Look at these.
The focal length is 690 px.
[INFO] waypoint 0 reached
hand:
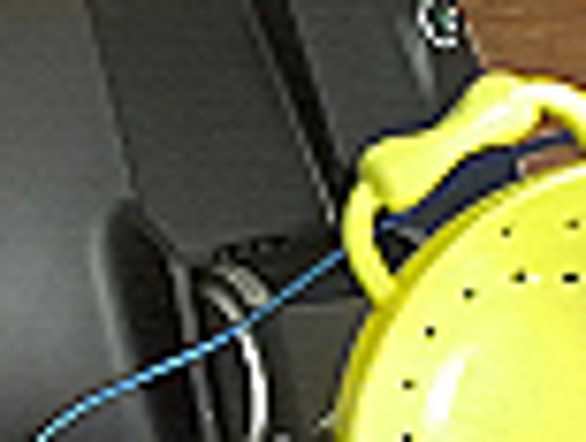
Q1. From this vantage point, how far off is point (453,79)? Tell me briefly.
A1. Roughly 27.4 inches from the viewpoint.

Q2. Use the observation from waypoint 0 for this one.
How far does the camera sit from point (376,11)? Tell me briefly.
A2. Roughly 26.0 inches from the viewpoint.

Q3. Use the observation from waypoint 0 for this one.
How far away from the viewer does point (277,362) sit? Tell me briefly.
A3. Around 15.0 inches.

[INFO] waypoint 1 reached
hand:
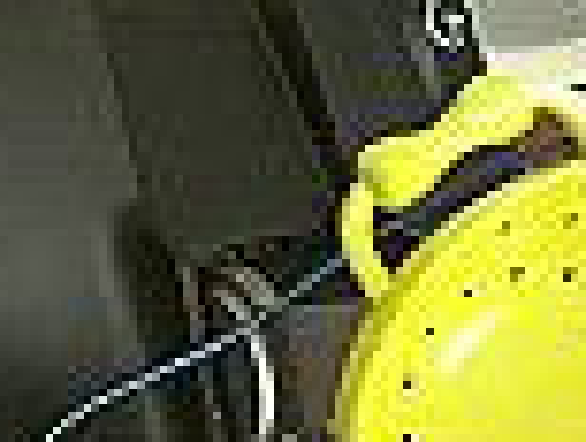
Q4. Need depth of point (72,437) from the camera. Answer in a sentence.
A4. It's about 16.3 inches away.

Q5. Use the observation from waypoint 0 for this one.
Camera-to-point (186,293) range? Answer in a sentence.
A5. It's about 16.5 inches away.

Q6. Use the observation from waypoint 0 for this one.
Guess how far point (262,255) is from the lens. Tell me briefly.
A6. 17.1 inches or so.

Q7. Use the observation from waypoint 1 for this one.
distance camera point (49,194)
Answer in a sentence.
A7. The camera is 17.4 inches from point (49,194).

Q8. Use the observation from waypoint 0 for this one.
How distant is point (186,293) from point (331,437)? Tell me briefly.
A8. Approximately 11.3 inches.

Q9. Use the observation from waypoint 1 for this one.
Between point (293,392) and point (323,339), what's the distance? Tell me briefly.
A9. Somewhere around 1.3 inches.

